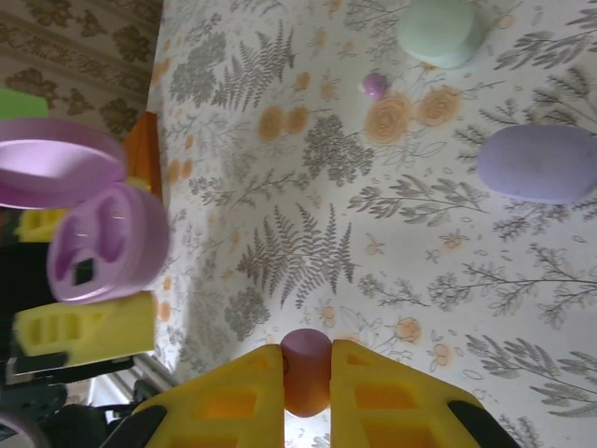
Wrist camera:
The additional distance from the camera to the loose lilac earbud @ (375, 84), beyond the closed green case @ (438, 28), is 0.047 metres.
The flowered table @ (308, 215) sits 0.340 metres from the camera.
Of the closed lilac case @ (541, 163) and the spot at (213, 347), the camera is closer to the closed lilac case @ (541, 163).
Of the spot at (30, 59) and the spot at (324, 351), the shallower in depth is the spot at (324, 351).
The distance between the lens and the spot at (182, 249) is 0.497 metres.
